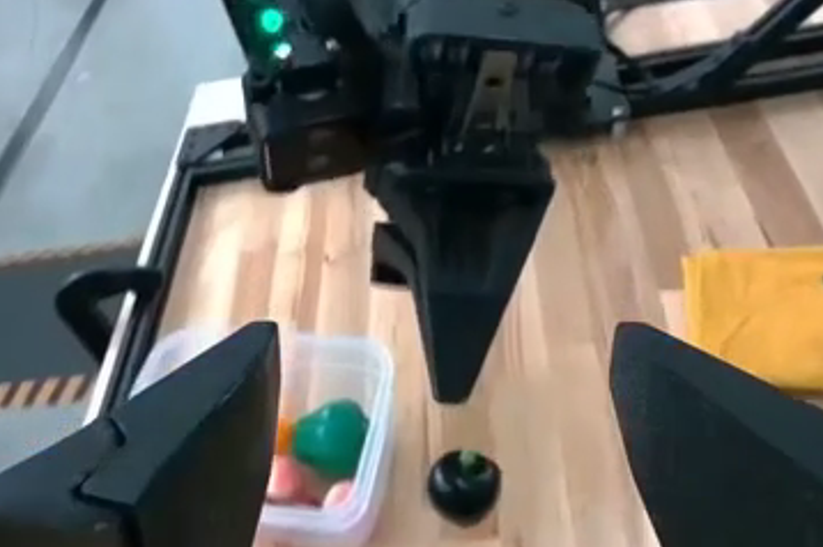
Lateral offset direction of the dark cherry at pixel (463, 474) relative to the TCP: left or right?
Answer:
right
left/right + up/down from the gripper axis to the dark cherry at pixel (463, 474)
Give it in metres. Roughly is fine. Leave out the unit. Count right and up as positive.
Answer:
(0.03, -0.24)
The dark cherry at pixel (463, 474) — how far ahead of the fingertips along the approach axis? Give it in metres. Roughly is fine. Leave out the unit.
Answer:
0.28
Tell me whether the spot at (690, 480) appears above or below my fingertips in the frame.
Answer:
below
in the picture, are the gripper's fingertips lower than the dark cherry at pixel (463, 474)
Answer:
no
